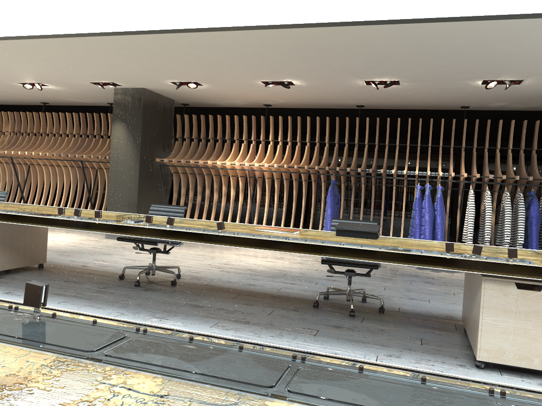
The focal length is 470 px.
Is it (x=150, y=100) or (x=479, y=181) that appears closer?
(x=150, y=100)

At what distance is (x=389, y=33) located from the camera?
4752 mm

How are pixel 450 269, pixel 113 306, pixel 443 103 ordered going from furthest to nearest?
pixel 443 103 → pixel 113 306 → pixel 450 269

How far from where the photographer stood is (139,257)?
269 inches

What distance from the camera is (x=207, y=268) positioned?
6293 mm

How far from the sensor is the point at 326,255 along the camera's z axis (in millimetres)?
3427

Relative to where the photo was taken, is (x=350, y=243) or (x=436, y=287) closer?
(x=350, y=243)

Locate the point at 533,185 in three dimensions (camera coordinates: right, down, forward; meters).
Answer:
(4.00, -0.14, 7.14)

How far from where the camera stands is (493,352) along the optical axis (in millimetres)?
3138

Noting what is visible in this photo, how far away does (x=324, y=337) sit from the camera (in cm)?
364

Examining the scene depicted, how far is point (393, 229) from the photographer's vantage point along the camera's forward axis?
15.0 metres

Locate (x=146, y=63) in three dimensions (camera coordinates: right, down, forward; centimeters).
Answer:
(-176, -186, 665)

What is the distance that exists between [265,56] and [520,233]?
14.5 feet

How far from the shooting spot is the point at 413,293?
5504mm

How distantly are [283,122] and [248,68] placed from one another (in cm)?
604

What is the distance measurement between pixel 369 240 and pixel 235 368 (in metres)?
3.02

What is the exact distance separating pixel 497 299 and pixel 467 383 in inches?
94.5

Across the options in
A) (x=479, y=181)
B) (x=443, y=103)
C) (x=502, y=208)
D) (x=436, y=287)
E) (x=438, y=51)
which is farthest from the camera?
(x=479, y=181)

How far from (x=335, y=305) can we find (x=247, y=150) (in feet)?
39.9

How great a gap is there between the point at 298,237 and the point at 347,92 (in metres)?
4.54

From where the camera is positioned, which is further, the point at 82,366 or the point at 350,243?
the point at 350,243

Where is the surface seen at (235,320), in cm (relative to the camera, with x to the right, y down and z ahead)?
(-30, 106, 396)

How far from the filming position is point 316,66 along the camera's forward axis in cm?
620
